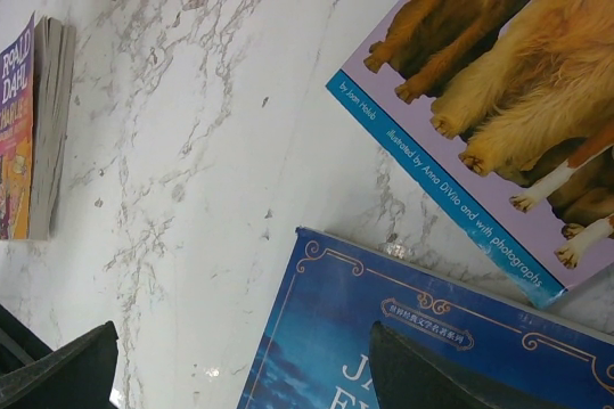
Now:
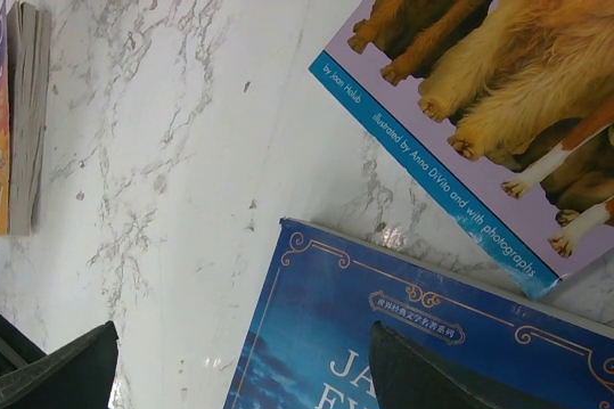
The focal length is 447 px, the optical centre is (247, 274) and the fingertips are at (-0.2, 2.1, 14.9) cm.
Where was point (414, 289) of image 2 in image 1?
[425, 297]
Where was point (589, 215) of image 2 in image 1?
[593, 229]
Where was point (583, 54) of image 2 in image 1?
[588, 78]
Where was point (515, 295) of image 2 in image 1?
[522, 304]
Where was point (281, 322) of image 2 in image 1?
[296, 327]
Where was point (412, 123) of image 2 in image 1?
[425, 139]
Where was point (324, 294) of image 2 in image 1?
[337, 300]
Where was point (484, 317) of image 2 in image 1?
[492, 324]
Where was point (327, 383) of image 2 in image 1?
[339, 386]
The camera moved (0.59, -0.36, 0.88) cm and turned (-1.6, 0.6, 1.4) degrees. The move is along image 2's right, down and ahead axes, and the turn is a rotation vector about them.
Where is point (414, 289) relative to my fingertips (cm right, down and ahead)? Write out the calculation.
In image 1: (425, 297)
Lens distortion: small
Without the rotation = (425, 297) rotated by (1.6, -0.6, -1.4) degrees = (420, 280)
Disparity in y = 280 − 289 = -9 px, too small to triangulate
Depth ≈ 17.3 cm
Right of the camera = (x − centre x) × depth / focal length = (414 − 247) × 17.3 / 447 = 6.5 cm
Down from the camera = (y − centre y) × depth / focal length = (289 − 274) × 17.3 / 447 = 0.6 cm
From the fingertips = (right, down, depth) − fingertips = (6.5, 0.6, 17.3) − (-0.2, 2.1, 14.9) = (6.7, -1.5, 2.4) cm
Between the fingers? no
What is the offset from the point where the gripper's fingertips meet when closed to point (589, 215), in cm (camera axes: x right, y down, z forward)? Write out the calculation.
In image 1: (593, 229)
Lens distortion: small
Without the rotation = (593, 229) rotated by (1.6, -0.6, -1.4) degrees = (585, 208)
Disparity in y = 208 − 215 = -7 px, too small to triangulate
Depth ≈ 15.2 cm
Right of the camera ≈ 11.8 cm
Down from the camera ≈ -2.0 cm
From the fingertips = (right, down, depth) − fingertips = (11.8, -2.0, 15.2) − (-0.2, 2.1, 14.9) = (12.0, -4.1, 0.3) cm
Between the fingers? no
